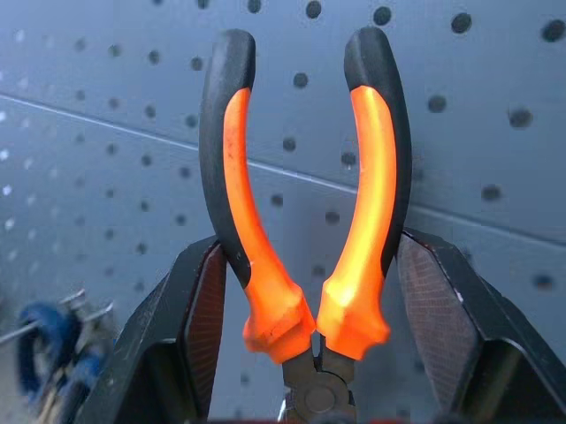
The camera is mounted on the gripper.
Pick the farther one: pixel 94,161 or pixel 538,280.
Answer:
pixel 94,161
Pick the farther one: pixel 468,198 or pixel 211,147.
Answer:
pixel 468,198
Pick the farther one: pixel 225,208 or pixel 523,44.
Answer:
pixel 523,44
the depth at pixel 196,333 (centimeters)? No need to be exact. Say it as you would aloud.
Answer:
seven centimetres
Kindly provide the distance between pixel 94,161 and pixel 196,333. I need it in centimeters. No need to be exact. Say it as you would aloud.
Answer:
sixteen centimetres
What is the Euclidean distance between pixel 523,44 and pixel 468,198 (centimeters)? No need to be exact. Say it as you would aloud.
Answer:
five centimetres
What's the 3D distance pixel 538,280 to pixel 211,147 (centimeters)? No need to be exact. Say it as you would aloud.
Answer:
twelve centimetres
